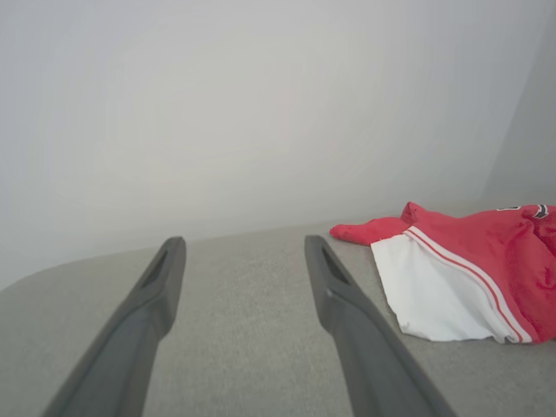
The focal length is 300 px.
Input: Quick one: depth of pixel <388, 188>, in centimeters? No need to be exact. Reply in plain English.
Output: The distance between the lens and pixel <388, 188> is 64 cm.
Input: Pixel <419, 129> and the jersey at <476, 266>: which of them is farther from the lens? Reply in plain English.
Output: Out of pixel <419, 129> and the jersey at <476, 266>, the one further from the camera is pixel <419, 129>.
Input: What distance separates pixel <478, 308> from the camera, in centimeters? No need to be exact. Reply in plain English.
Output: The range from the camera to pixel <478, 308> is 30 cm.
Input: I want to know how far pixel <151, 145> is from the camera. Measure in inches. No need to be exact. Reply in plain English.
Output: In this image, the depth of pixel <151, 145> is roughly 18 in.
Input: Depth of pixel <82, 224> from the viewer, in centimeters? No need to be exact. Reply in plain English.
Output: The estimated depth of pixel <82, 224> from the camera is 50 cm.
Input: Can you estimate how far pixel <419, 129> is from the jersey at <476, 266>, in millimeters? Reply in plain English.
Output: The estimated distance from pixel <419, 129> to the jersey at <476, 266> is 356 mm.
